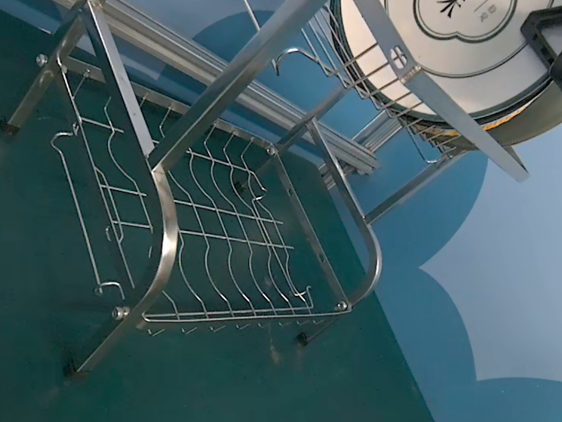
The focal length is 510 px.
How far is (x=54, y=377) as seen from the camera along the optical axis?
38.6cm

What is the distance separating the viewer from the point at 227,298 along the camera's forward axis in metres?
0.57

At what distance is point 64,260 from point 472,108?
0.35m

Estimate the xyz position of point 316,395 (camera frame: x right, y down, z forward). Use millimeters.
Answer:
(44, 204, 583)

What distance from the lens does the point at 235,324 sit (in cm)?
55.2

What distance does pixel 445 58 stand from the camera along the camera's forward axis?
0.40 m

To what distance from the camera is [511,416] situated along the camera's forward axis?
0.74 metres

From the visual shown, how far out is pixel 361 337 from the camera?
73.3 centimetres

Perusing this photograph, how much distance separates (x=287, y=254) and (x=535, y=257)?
0.40 metres

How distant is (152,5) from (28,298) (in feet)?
1.22

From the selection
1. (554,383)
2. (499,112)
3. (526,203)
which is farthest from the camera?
(526,203)

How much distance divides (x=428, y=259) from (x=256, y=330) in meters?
0.42

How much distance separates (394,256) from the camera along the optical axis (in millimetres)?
908

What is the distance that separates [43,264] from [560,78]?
15.75 inches

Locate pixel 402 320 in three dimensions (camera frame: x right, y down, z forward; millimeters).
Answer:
(220, 186, 877)

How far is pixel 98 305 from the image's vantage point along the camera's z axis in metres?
0.45

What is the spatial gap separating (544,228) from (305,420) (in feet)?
1.59

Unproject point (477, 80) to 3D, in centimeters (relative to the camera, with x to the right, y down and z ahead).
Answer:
(15.3, -9.2, 38.3)

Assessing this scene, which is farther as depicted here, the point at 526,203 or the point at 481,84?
the point at 526,203

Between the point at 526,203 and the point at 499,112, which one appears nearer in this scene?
the point at 499,112

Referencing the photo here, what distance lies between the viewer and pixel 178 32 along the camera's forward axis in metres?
0.64

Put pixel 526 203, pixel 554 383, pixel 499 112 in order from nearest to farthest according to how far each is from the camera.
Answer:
1. pixel 499 112
2. pixel 554 383
3. pixel 526 203
